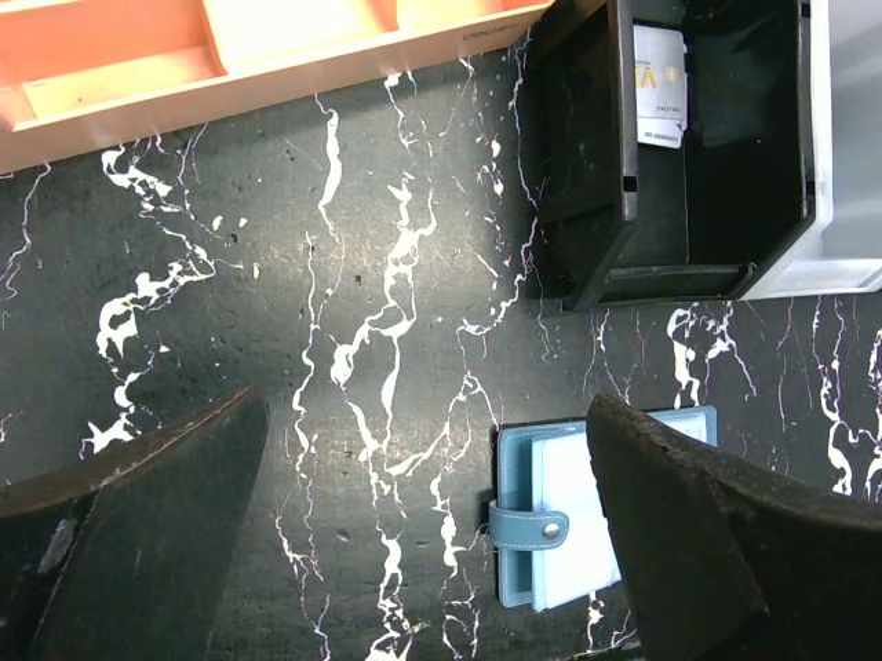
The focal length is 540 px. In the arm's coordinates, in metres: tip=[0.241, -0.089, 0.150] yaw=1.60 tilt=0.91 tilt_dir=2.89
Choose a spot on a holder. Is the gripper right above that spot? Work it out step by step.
Holder: at (532, 530)
Going straight down, the gripper lands at: (340, 367)
Error right in the picture ~ 0.098 m
Error up in the picture ~ -0.087 m
Picture right, in the arm's axes = (cos(yaw), sin(yaw)) = (cos(1.60), sin(1.60)) = (-0.029, 1.000)
Picture up, in the arm's axes = (-sin(yaw), cos(yaw)) = (-1.000, -0.029)
Move = error right * picture right + error up * picture up = 0.098 * (-0.029, 1.000) + (-0.087) * (-1.000, -0.029) = (0.084, 0.101) m
New position = tip + move = (0.241, -0.089) + (0.084, 0.101) = (0.325, 0.012) m
Length of the move = sqrt(0.084**2 + 0.101**2) = 0.131 m
Lined up (within 0.02 m)? 0.131 >= 0.02, so no
